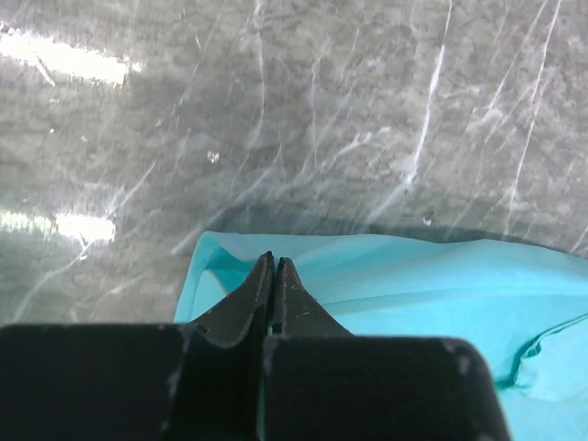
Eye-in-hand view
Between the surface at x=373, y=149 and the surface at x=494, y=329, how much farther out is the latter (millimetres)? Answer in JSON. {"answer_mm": 108}
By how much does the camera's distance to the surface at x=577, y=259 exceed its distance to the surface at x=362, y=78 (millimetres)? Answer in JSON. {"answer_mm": 137}
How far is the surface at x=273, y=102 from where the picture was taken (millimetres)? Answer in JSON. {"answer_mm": 217}
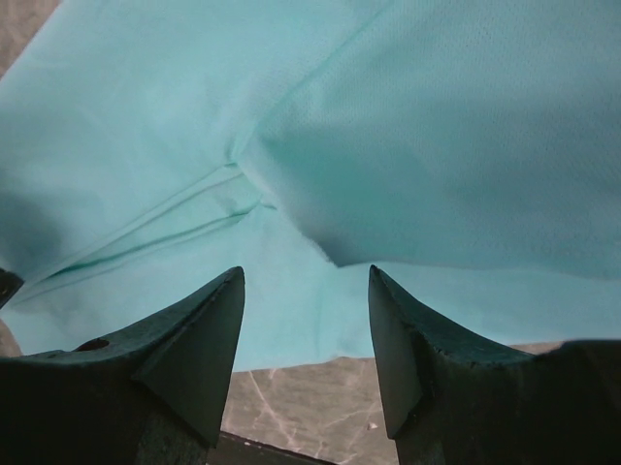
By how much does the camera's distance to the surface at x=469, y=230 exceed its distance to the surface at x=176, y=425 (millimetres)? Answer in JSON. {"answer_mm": 90}
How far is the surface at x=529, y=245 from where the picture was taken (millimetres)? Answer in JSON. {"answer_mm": 165}
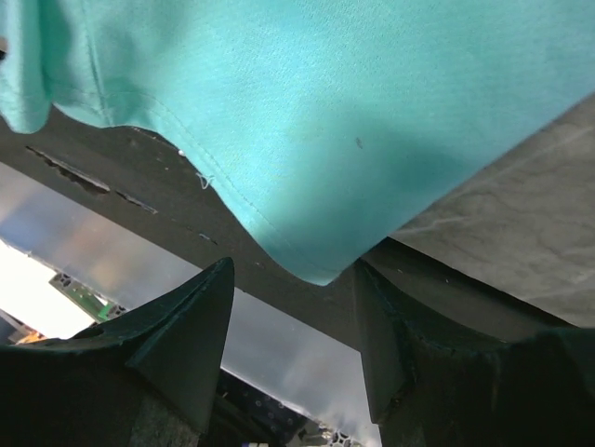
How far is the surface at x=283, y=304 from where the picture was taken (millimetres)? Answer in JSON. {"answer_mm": 234}
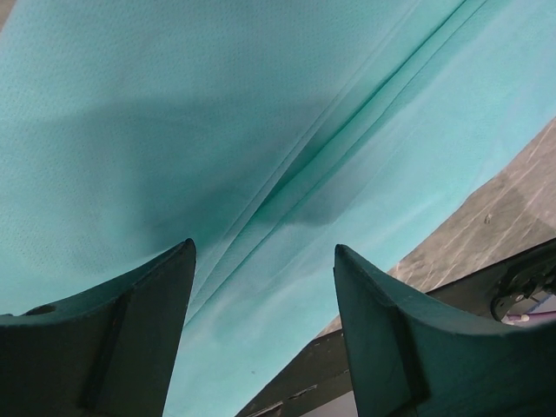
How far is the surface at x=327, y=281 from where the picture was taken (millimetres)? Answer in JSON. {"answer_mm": 226}
